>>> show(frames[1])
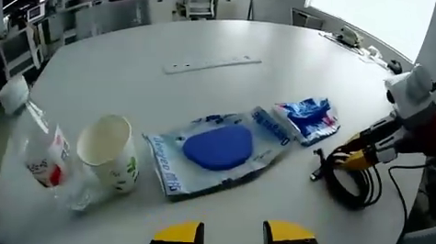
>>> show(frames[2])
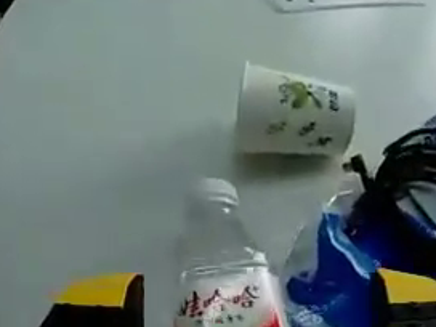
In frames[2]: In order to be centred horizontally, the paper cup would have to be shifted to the left.
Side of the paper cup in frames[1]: left.
